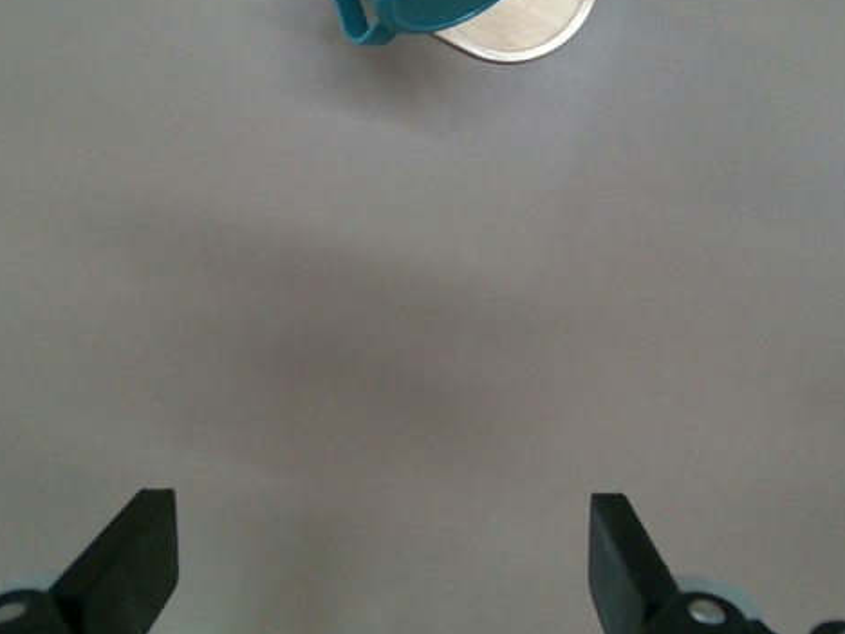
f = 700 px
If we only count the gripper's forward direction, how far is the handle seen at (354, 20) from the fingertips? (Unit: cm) 24.4 centimetres.
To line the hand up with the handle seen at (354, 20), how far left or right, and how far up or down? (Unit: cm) Left by 3.2 centimetres and up by 16.5 centimetres.
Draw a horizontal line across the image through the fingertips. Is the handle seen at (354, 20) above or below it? Above.
